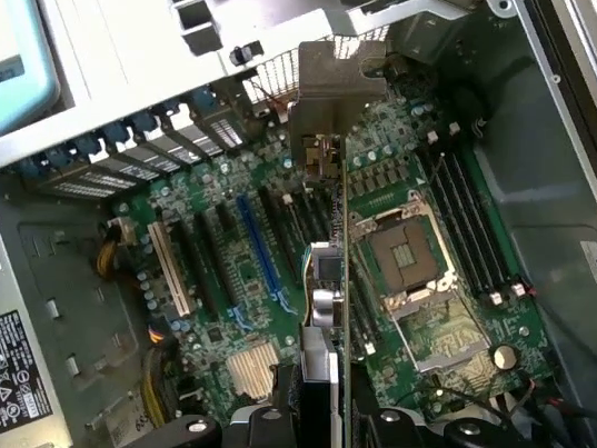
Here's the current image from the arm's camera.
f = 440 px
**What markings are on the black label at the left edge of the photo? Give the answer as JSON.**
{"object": "black label", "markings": "white printed text and symbols"}

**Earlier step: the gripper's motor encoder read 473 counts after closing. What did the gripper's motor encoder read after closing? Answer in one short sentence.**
It read 473 counts.

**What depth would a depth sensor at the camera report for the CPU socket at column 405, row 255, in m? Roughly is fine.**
0.39 metres or so.

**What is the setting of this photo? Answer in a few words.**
Inside an open computer case

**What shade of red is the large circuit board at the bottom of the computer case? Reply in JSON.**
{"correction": "The large circuit board is not red; it is green."}

